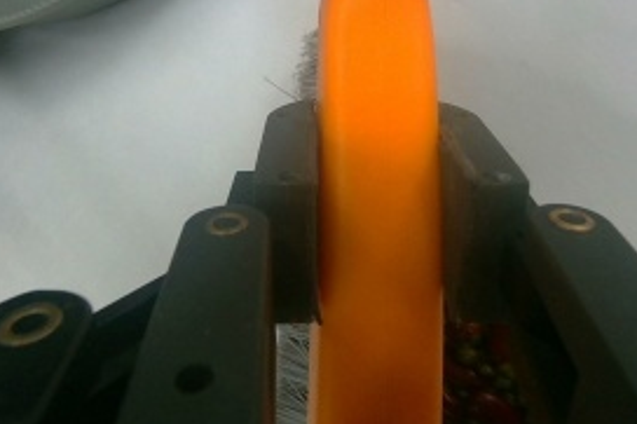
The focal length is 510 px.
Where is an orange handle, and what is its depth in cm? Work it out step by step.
Position in the image: (378, 336)
Edge pixels: (322, 149), (436, 149)
Size in the image = 436 - 322 = 114 px
Real size ≈ 1.9 cm
Distance from the camera = focal length × real size / size in the image = 510 × 1.9 / 114 = 8.5 cm
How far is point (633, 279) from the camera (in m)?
0.061
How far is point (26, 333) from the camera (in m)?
0.060
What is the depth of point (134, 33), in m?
0.194
